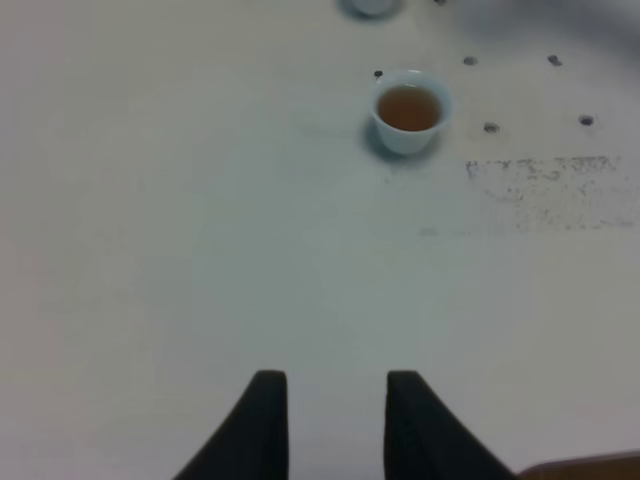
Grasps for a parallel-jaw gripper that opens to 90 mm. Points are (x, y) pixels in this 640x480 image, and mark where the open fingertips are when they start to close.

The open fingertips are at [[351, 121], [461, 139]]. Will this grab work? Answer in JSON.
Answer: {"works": true}

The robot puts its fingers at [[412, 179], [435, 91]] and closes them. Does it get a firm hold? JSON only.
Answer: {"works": true}

